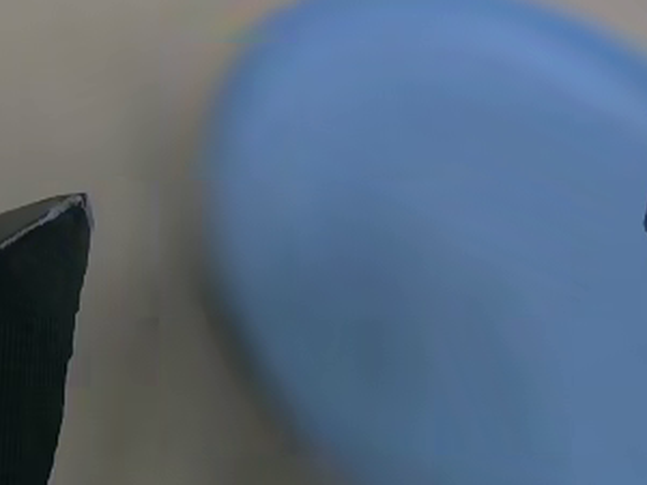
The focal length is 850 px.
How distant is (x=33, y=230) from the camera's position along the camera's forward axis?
3.29 inches

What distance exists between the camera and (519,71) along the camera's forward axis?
253 mm

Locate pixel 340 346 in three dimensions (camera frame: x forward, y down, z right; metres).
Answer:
(0.173, 0.020, 0.003)

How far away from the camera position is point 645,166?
0.26m

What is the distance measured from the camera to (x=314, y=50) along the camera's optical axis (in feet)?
0.71

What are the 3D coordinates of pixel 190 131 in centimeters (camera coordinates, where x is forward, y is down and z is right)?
(19.9, -2.6, -3.2)

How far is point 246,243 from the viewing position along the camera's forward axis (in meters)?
0.18

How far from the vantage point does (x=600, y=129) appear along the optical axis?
0.851 feet

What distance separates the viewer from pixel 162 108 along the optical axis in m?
0.20

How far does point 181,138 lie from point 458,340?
7.7 cm

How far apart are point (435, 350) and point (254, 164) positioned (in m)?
0.06

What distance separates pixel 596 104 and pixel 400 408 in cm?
13.7

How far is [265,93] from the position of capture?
8.05 inches

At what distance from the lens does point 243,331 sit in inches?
6.73

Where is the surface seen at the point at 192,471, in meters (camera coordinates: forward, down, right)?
(0.146, 0.038, -0.022)
